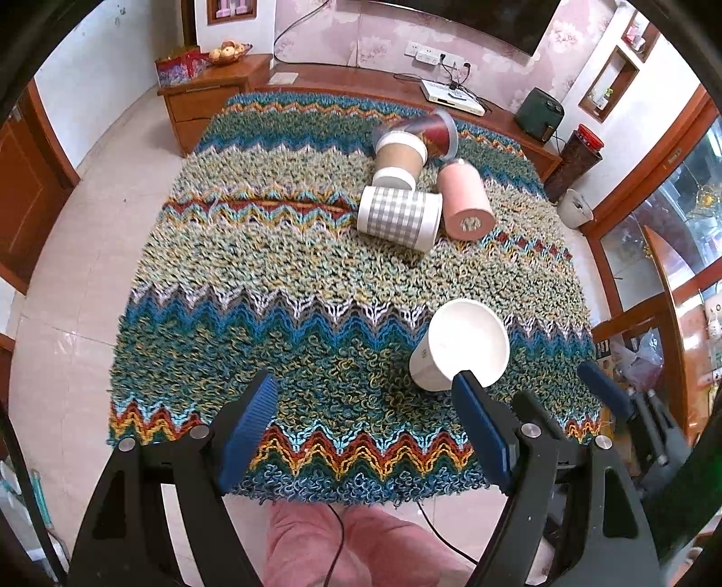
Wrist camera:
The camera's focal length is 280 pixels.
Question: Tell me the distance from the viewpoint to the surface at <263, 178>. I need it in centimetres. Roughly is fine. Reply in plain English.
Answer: The z-distance from the camera to the surface at <263, 178> is 34cm.

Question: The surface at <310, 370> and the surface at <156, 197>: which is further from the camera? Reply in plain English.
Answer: Out of the surface at <310, 370> and the surface at <156, 197>, the one further from the camera is the surface at <156, 197>.

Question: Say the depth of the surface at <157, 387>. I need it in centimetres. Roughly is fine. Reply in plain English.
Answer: The surface at <157, 387> lies at roughly 22cm from the camera.

